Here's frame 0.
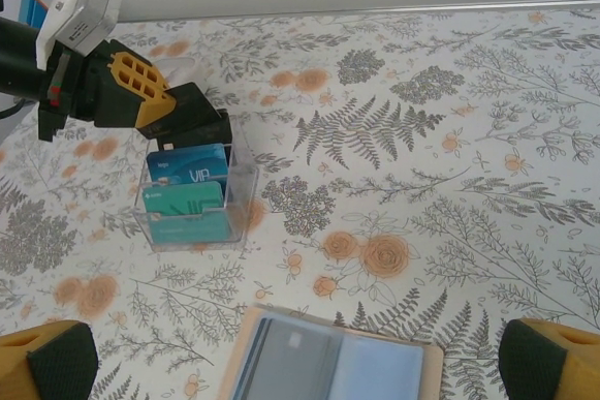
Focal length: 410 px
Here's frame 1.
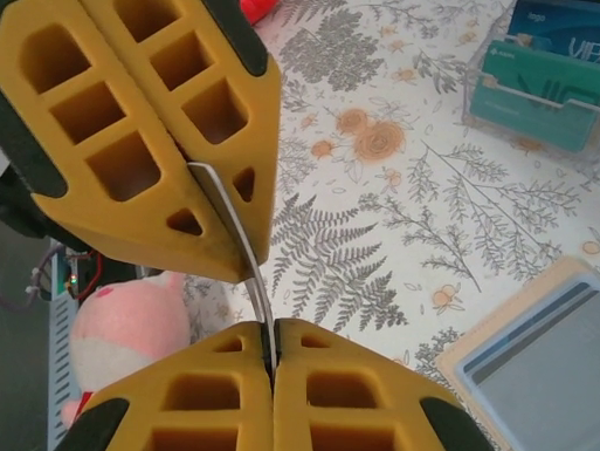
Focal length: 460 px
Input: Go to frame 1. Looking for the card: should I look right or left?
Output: Right.
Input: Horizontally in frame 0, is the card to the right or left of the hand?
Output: Left.
